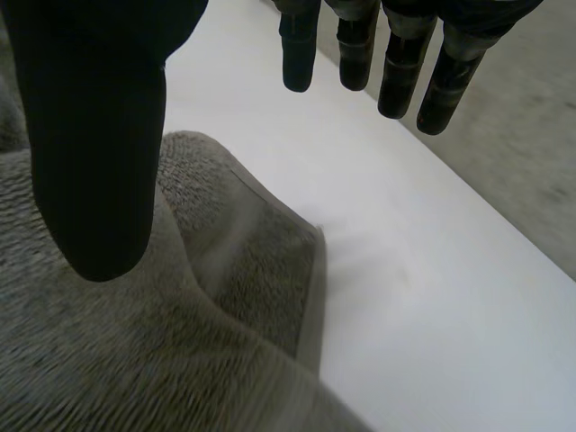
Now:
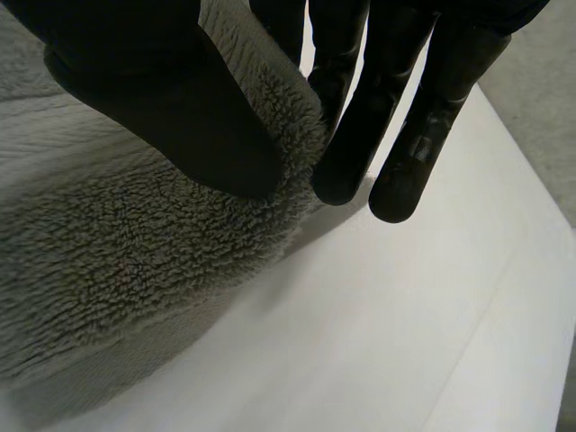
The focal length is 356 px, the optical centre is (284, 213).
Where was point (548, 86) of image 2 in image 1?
out of view
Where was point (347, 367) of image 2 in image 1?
out of view
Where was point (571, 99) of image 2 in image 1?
out of view
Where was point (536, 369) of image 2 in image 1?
out of view
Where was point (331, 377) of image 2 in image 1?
out of view
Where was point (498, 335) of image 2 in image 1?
out of view
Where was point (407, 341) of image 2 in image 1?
out of view
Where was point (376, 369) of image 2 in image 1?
out of view
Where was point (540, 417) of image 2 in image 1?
out of view
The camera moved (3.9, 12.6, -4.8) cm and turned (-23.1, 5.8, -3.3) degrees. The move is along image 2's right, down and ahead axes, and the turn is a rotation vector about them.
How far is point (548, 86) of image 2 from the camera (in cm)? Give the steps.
In image 1: out of view, so can't triangulate
Depth by eye ≈ 53.1 cm
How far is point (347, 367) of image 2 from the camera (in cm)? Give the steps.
In image 1: out of view, so can't triangulate
Depth by eye ≈ 22.3 cm
